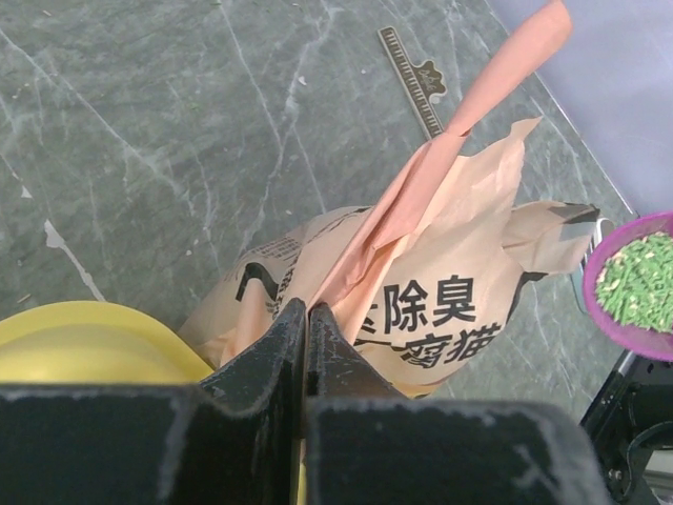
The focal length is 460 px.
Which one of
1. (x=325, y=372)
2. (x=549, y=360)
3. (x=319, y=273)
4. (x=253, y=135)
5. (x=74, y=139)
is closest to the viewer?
(x=325, y=372)

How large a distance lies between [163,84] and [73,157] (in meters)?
0.099

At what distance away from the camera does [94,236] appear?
0.324 m

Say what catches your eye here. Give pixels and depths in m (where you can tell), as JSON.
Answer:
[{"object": "peach strip", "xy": [474, 116]}, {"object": "small black ruler", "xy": [408, 65], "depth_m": 0.502}]

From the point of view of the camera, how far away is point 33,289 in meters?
0.298

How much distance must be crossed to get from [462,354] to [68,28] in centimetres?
38.4

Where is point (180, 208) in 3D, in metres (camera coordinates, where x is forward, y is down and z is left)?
(0.357, -0.034, 0.124)

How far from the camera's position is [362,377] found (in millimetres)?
84

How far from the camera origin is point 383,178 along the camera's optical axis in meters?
0.453

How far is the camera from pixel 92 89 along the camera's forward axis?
353 mm

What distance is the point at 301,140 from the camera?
16.72 inches

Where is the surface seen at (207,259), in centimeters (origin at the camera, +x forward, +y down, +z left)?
(35.5, 0.5, 10.1)

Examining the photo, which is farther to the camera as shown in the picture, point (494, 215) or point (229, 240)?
point (229, 240)

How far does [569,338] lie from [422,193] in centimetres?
44.0

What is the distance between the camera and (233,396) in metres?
0.073

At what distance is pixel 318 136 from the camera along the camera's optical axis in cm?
43.4

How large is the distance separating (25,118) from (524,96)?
554mm

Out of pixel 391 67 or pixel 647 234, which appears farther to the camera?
pixel 391 67
